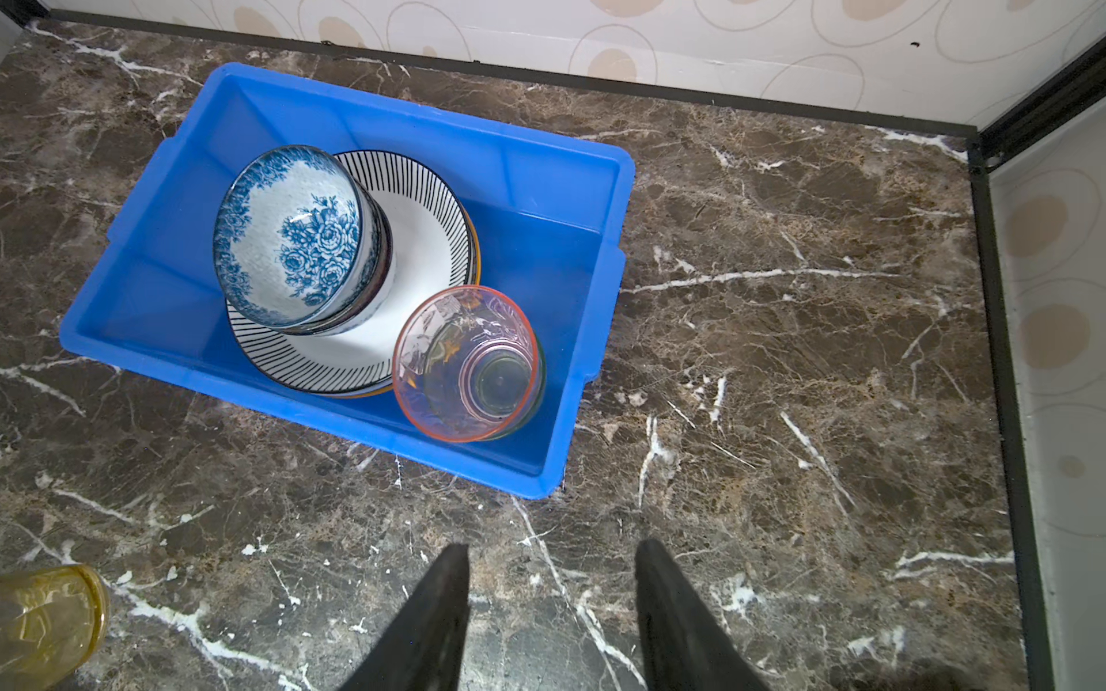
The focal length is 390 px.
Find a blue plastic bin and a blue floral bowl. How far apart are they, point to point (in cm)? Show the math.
Blue plastic bin: pixel (539, 185), depth ≈ 34.0 cm
Blue floral bowl: pixel (297, 224), depth ≈ 30.3 cm
Difference in the image plane ≈ 19.3 cm
Depth difference = 34.0 - 30.3 = 3.7 cm
Distance = √(difference in the image plane² + depth difference²) = √(19.3² + 3.7²) = 19.7 cm
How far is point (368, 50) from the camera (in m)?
0.47
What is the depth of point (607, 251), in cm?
27.2
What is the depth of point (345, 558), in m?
0.32
